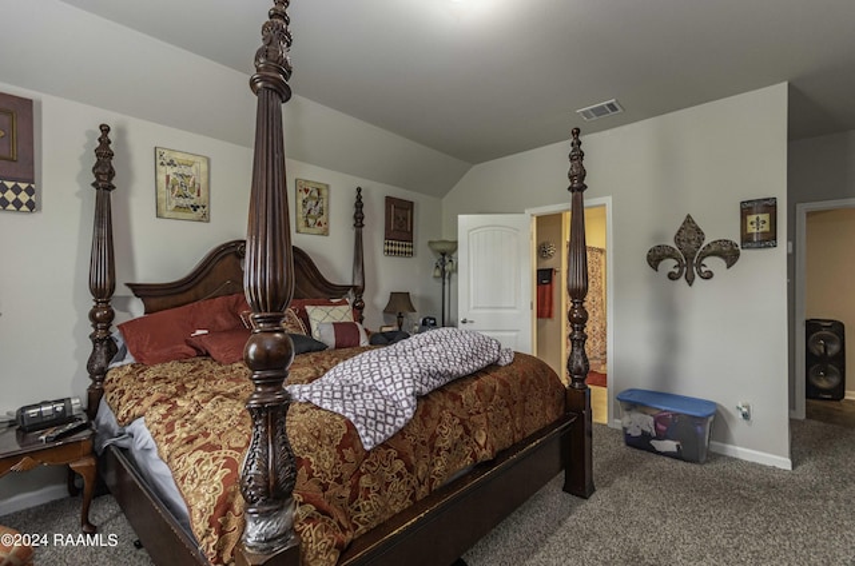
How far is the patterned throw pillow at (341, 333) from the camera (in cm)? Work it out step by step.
Opposite edges: (314, 337), (366, 333)
Real span ≈ 40.1 cm
Span in the image = sqrt((366 - 314)^2 + (337 - 333)^2) = 52 px
Focal length ≈ 400 px
Distance from the camera = focal length * real span / span in the image = 400 * 40.1 / 52 = 308.5 cm
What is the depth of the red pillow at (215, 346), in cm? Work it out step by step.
Opposite edges: (188, 343), (250, 333)
Real span ≈ 39.6 cm
Span in the image = sqrt((250 - 188)^2 + (343 - 333)^2) = 63 px
Distance from the camera = focal length * real span / span in the image = 400 * 39.6 / 63 = 251.4 cm
